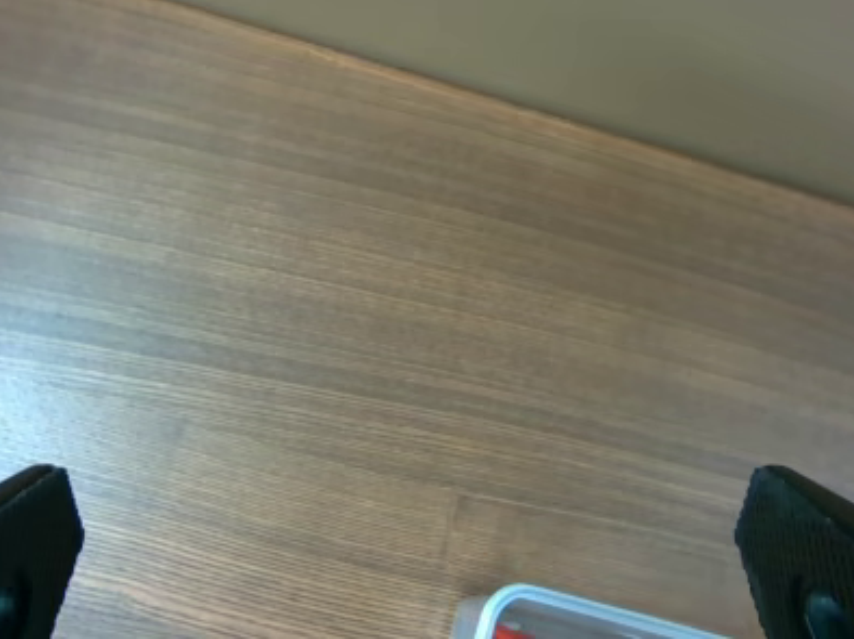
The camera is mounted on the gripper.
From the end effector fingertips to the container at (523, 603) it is 10.1 inches.
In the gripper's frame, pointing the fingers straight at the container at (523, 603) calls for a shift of 1.9 inches right and 8.2 inches down.
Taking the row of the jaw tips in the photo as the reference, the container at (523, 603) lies below it.
